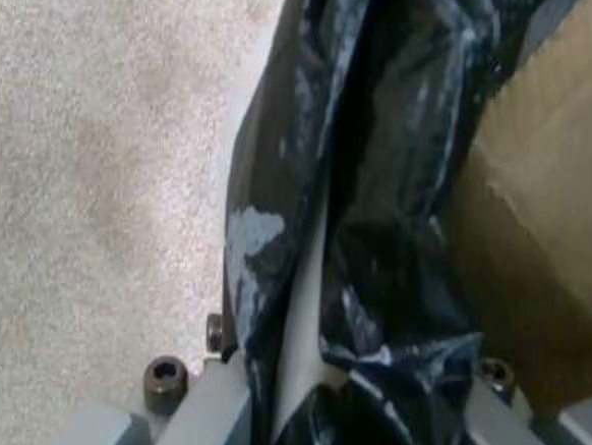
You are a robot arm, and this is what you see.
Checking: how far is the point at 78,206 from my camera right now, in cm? Its depth is about 35.9 centimetres.
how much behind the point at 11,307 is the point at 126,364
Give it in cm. by 7.2 centimetres
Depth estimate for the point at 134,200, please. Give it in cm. It's roughly 39.7 centimetres from the lens.
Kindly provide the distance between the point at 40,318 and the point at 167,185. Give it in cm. roughly 13.4 centimetres
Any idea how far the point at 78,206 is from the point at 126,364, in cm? Around 10.5 centimetres.
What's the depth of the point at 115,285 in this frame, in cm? Roughly 38.5 centimetres.
